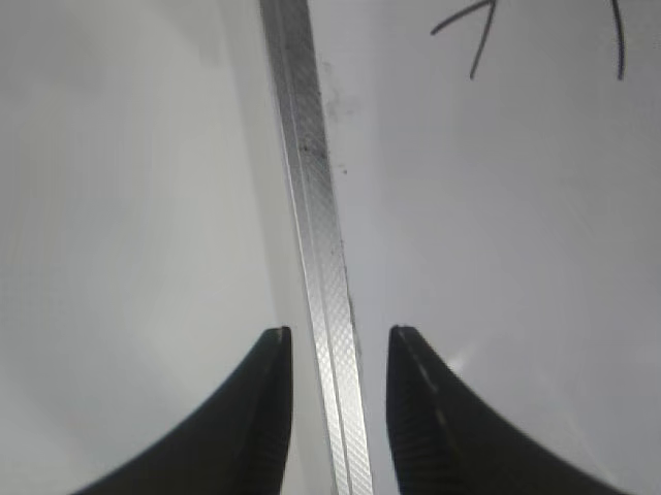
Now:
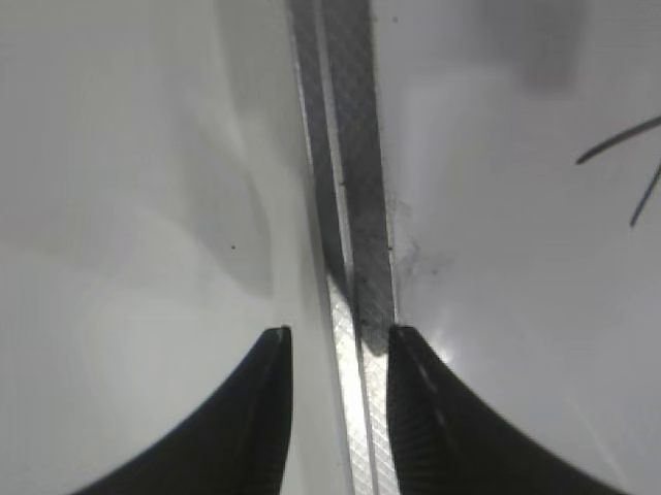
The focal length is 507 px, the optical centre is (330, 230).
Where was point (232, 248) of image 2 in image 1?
[217, 93]
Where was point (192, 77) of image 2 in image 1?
out of view
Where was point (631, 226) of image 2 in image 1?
[471, 78]
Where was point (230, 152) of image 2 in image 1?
[216, 25]
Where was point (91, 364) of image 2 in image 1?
[123, 180]
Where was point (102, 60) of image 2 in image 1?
out of view
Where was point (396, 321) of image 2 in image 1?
[326, 150]
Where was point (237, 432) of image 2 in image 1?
on the gripper
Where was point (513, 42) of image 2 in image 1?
out of view
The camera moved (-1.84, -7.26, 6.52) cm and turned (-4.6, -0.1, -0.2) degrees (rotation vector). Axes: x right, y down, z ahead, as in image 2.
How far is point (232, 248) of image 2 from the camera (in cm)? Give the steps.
Same point in image 1: (217, 93)
Lens distortion: small
With the camera's turn undone = (217, 93) rotated by (4.6, 0.1, 0.2) degrees = (216, 48)
Parallax in y = 48 - 248 = -200 px
Pixels from centre = 48 - 230 = -182 px
Depth = (focal length * move down - pixels from centre * move ahead) / parallax = (507 * (-7.26) - (-182) * 6.52) / (-200) = (-3680.82 - (-1186.64)) / (-200) = -2494.18 / (-200) = 12.5 cm
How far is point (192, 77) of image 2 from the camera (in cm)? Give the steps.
Same point in image 1: out of view, so can't triangulate
Estimated depth ~ 11.0 cm
